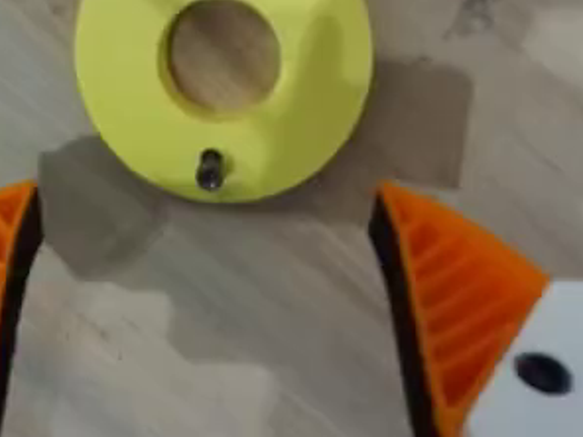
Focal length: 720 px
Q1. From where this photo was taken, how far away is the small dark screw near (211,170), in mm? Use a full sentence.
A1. From the lens, the small dark screw near (211,170) is about 216 mm away.

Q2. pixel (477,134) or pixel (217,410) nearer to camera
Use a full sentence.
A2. In the comparison between pixel (477,134) and pixel (217,410), the closer to the camera is pixel (477,134).

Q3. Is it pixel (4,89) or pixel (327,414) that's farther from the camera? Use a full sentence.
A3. From the camera's viewpoint, the farther of pixel (4,89) and pixel (327,414) is pixel (327,414).

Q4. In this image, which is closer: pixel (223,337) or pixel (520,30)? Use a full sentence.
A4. Between pixel (223,337) and pixel (520,30), the one that comes first in depth is pixel (520,30).

